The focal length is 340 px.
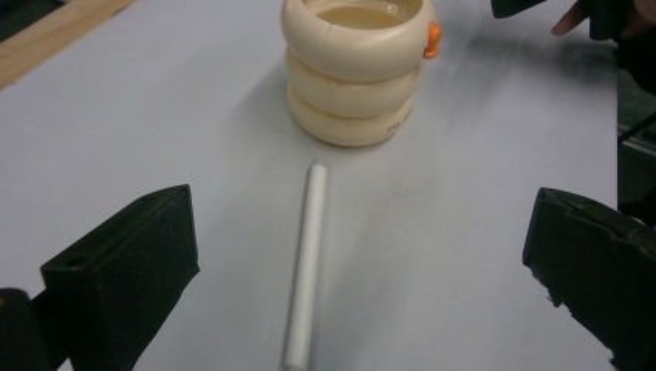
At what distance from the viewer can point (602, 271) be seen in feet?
0.223

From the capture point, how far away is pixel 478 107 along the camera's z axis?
30.1cm

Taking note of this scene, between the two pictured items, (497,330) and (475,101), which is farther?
(475,101)

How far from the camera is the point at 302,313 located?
19.3cm

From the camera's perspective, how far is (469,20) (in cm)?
37.5

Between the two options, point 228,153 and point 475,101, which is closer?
point 228,153

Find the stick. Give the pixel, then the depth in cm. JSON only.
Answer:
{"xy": [305, 268], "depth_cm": 20.7}

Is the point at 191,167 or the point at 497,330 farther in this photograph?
the point at 191,167

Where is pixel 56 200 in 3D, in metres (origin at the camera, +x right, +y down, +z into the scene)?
(-0.194, 0.011, 0.239)

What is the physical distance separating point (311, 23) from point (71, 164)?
0.212 metres

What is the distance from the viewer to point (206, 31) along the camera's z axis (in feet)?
1.149

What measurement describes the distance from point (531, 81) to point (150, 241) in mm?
363

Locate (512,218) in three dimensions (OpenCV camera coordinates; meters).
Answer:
(0.135, 0.025, 0.242)

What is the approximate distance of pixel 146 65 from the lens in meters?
0.319

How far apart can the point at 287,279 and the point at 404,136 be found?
150 mm

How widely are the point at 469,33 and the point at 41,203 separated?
0.420 meters

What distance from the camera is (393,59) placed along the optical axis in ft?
0.658

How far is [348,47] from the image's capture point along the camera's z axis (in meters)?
0.194
